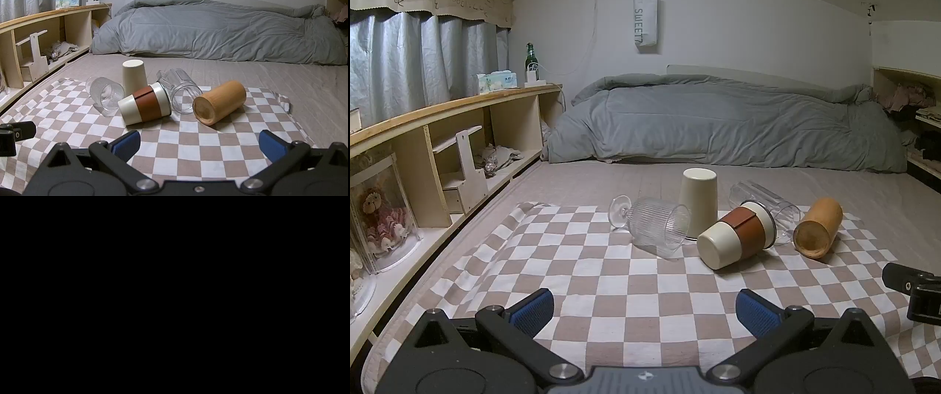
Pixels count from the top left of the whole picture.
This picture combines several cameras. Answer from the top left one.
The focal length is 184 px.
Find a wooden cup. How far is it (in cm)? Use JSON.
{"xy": [219, 102], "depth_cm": 37.2}
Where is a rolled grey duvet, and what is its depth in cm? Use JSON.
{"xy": [217, 33], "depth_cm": 107.7}
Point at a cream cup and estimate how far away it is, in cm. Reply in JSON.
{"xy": [134, 75], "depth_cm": 41.6}
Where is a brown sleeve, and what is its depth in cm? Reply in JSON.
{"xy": [146, 104], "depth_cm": 35.4}
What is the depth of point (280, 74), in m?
0.904
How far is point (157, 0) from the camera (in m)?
1.208
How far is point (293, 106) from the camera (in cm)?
61.4
